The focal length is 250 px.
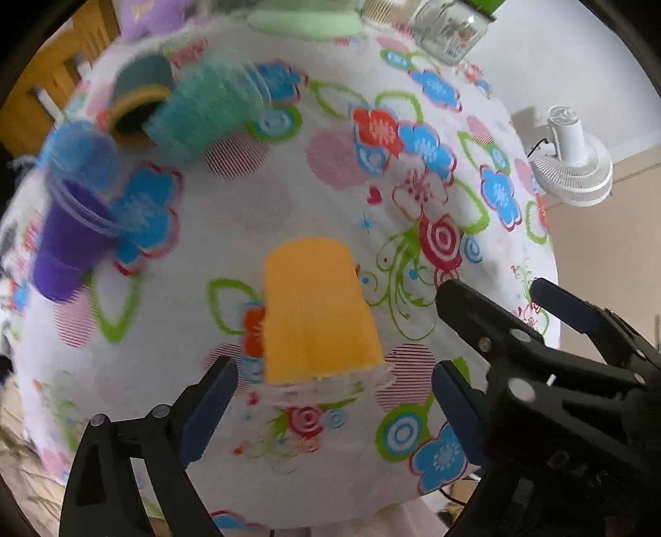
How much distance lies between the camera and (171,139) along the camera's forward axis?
123mm

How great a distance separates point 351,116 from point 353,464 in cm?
31.3

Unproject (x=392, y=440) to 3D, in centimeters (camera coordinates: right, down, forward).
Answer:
(5.1, 12.9, 18.3)

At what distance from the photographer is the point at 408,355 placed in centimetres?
19.4

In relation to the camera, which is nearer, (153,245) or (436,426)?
(153,245)

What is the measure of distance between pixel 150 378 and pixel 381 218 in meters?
0.22

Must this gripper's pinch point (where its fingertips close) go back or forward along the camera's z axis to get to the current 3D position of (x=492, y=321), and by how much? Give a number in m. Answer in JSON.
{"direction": "back", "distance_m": 0.051}

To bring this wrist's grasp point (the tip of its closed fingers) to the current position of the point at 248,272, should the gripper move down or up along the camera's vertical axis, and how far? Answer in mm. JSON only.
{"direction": "up", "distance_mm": 46}

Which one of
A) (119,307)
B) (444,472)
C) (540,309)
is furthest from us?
(540,309)

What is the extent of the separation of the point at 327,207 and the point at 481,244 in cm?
16.0

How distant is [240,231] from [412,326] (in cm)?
15.2

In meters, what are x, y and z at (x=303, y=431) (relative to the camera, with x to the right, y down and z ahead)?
(-0.022, 0.107, 0.168)

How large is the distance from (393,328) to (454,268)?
0.08 meters

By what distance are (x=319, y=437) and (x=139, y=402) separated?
145 mm

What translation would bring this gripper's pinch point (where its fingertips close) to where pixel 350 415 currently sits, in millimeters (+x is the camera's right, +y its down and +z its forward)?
(14, 63, 47)

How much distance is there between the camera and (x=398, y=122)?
21.8 cm

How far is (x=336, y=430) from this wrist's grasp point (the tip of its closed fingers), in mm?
87

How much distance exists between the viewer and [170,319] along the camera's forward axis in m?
0.15

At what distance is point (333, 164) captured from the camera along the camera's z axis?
19.5cm

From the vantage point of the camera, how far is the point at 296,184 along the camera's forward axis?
186 mm

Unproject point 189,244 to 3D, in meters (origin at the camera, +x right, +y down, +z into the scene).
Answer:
(-0.104, -0.032, 0.163)

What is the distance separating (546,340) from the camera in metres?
0.24

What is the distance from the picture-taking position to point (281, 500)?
15.5 centimetres

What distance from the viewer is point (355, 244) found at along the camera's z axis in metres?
0.19

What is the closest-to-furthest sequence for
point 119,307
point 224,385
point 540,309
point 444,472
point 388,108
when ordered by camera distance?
1. point 224,385
2. point 119,307
3. point 444,472
4. point 388,108
5. point 540,309

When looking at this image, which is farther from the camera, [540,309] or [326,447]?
[540,309]

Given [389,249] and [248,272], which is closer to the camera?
[248,272]
